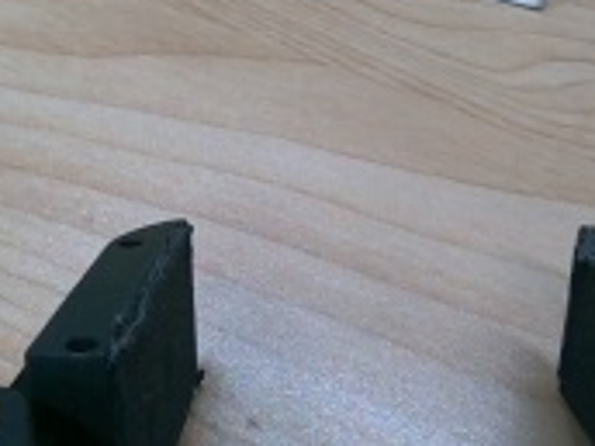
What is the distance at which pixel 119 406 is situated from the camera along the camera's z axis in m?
0.067

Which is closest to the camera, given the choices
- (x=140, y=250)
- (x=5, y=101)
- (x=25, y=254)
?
(x=140, y=250)

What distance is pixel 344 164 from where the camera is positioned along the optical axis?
0.136 meters

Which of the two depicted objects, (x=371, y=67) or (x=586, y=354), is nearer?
(x=586, y=354)

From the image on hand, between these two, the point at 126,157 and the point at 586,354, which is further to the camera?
the point at 126,157

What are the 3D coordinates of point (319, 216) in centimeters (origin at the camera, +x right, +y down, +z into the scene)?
(0.4, -0.1, 12.9)

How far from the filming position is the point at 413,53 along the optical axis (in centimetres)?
15.6

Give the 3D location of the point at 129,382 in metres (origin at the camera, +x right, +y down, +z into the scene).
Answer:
(-0.016, 0.015, 0.070)

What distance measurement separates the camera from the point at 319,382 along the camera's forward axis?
109 mm

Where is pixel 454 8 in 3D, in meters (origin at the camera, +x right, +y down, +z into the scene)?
(0.035, -0.047, 0.166)

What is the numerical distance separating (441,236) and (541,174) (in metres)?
0.024

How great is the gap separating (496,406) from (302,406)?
0.028 m

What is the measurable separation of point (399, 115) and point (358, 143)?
11 millimetres

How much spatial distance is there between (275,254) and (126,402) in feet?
0.189

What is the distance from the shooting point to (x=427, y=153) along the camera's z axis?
138mm

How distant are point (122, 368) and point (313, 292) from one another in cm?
5.5

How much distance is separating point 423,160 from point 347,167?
0.014 m

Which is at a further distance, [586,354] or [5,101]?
[5,101]

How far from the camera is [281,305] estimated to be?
0.385ft

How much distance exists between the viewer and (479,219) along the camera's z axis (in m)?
0.128

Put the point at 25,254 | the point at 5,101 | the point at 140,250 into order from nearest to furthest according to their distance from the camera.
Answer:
the point at 140,250 → the point at 25,254 → the point at 5,101

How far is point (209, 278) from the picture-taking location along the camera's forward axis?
0.396ft

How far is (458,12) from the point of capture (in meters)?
0.165
